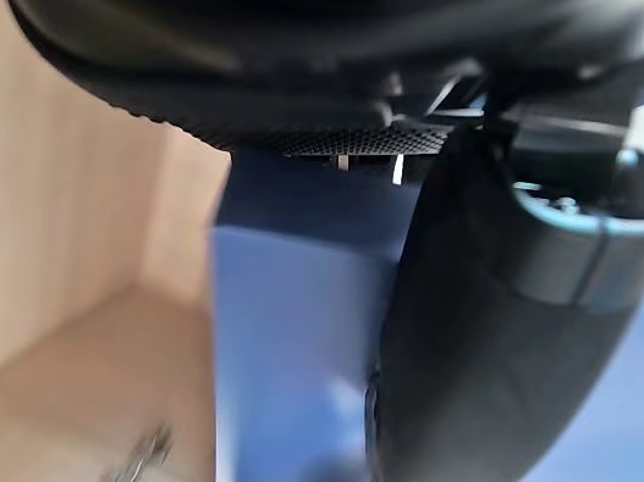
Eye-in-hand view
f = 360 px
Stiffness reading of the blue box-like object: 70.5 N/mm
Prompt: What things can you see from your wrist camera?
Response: I can see black gripper parts, a blue box-like object, a light wood-coloured surface and a small blurry dark item at the bottom left.

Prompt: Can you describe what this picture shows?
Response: A close-up, blurry view shows dark gripper parts in front of a blue box-like object, with light wood-coloured panels on the left.

Prompt: closer one? pixel x=137, y=450 / the point @ x=285, y=360
Response: The point @ x=285, y=360

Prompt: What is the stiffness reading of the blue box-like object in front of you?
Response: 70.5 N/mm

Prompt: Length of the straight line joining the point @ x=285, y=360 and pixel x=430, y=416? Report lengths in centimetres.
Response: 4.1 centimeters

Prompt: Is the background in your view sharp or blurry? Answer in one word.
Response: Blurry

